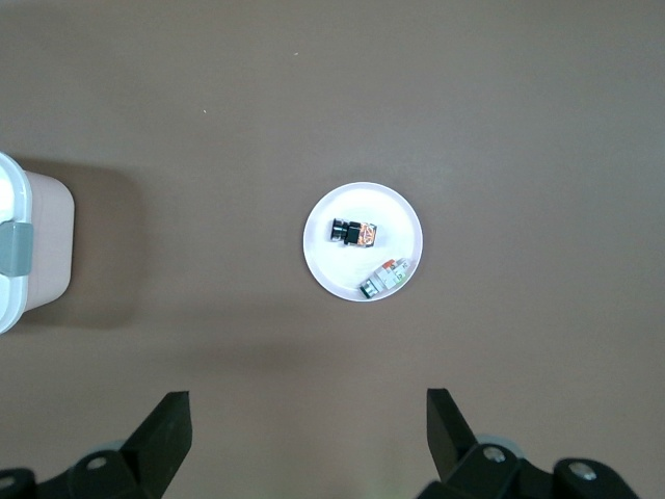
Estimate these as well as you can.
How far is the white plate seen at (x=348, y=274) from where the picture was taken?

Around 63.7 cm

Quick one: depth of the surface at (x=26, y=430)?

Around 65.0 cm

Work out whether the surface at (x=27, y=295) or the surface at (x=209, y=204) is the more distant one.

The surface at (x=209, y=204)

depth of the surface at (x=164, y=89)

Around 62.0 cm

